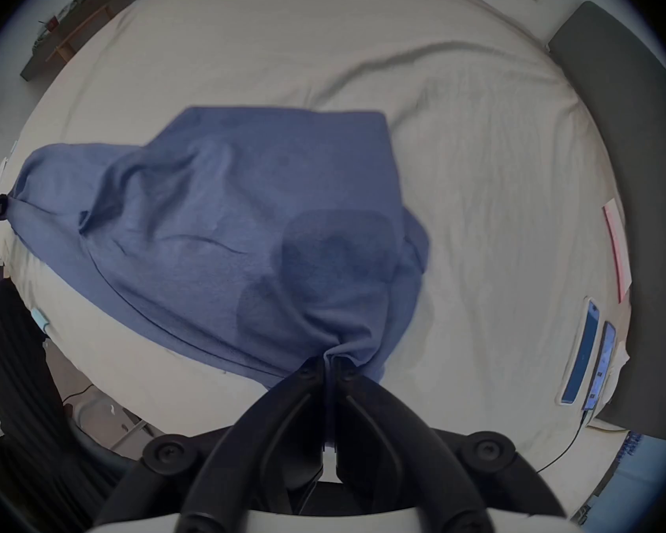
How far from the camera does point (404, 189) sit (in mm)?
167

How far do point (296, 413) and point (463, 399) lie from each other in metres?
0.171

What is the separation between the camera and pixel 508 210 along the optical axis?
0.174 m

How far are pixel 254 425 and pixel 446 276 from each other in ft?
0.537

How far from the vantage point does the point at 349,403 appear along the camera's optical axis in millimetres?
74

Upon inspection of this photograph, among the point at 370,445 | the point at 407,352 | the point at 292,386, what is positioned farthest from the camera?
the point at 407,352

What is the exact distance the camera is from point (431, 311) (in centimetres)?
16.3

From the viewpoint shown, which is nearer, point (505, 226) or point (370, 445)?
point (370, 445)

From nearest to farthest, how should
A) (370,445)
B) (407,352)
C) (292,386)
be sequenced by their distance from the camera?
(370,445) < (292,386) < (407,352)

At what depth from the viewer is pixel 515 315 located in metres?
0.166

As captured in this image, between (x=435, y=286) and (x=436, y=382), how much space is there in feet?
0.264

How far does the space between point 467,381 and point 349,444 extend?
14.4cm

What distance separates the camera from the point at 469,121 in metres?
0.180

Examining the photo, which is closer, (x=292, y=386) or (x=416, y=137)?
(x=292, y=386)

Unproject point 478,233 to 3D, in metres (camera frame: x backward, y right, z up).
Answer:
(-0.168, 0.127, 0.029)

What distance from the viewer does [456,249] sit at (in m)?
0.165

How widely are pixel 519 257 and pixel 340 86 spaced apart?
237 millimetres

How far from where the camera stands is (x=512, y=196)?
0.579ft

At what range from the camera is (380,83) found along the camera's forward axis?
0.173m

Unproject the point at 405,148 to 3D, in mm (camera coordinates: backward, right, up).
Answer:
(-168, 62, 100)

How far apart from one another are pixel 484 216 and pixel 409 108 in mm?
123

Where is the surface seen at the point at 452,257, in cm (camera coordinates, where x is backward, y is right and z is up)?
(-16.5, 9.6, 0.7)

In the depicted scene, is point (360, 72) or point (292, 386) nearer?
point (292, 386)
